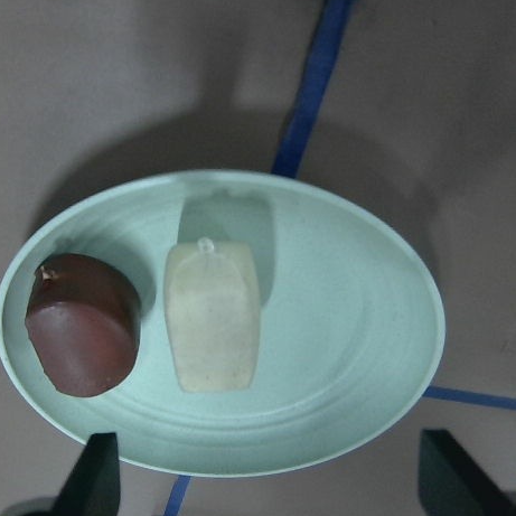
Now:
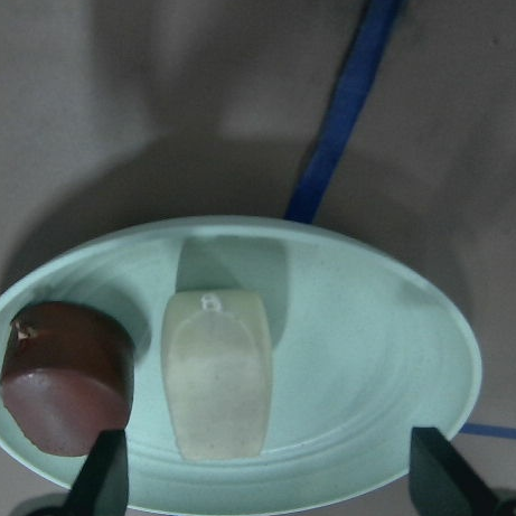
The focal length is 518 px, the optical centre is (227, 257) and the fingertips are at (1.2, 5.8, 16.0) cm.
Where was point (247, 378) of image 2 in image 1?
[237, 311]
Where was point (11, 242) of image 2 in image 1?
[38, 202]
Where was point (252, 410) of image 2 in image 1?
[242, 343]
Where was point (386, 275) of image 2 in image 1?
[360, 231]
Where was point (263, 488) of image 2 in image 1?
[260, 449]
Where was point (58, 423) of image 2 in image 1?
[74, 357]
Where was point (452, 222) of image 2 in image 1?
[412, 184]
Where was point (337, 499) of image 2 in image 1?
[328, 457]
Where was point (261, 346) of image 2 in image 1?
[248, 282]
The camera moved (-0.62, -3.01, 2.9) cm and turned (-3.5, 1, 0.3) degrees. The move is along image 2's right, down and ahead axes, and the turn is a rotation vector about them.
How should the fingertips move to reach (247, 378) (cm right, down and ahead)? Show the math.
Match in image 1: (237, 311)
Lens distortion: small
Corrected for the turn = (237, 311) rotated by (3.5, -1, -0.3) degrees = (228, 279)
Disparity in y = 279 - 378 = -99 px
Pixels from centre = 279 - 257 = 22 px
Depth = (focal length · move down - pixels from centre · move ahead) / disparity = (518 · (-3.01) - 22 · 2.9) / (-99) = (-1559.18 - 63.8) / (-99) = -1622.98 / (-99) = 16.4 cm
Right of the camera = (x - centre x) · depth / focal length = (247 - 227) · 16.4 / 518 = 0.6 cm
Down from the camera = (y - centre y) · depth / focal length = (378 - 257) · 16.4 / 518 = 3.8 cm
Offset = (right, down, depth) - fingertips = (0.6, 3.8, 16.4) - (1.2, 5.8, 16.0) = (-0.6, -2.0, 0.4) cm
Would the fingertips close on that exact spot? no
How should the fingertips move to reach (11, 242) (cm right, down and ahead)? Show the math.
Match in image 1: (38, 202)
Lens distortion: small
Corrected for the turn = (38, 202) rotated by (3.5, -1, -0.3) degrees = (26, 170)
Disparity in y = 170 - 242 = -72 px
Pixels from centre = 170 - 257 = -87 px
Depth = (focal length · move down - pixels from centre · move ahead) / disparity = (518 · (-3.01) - (-87) · 2.9) / (-72) = (-1559.18 - (-252.3)) / (-72) = -1306.88 / (-72) = 18.2 cm
Right of the camera = (x - centre x) · depth / focal length = (11 - 227) · 18.2 / 518 = -7.6 cm
Down from the camera = (y - centre y) · depth / focal length = (242 - 257) · 18.2 / 518 = -0.5 cm
Offset = (right, down, depth) - fingertips = (-7.6, -0.5, 18.2) - (1.2, 5.8, 16.0) = (-8.8, -6.3, 2.2) cm
Would the fingertips close on that exact spot? no
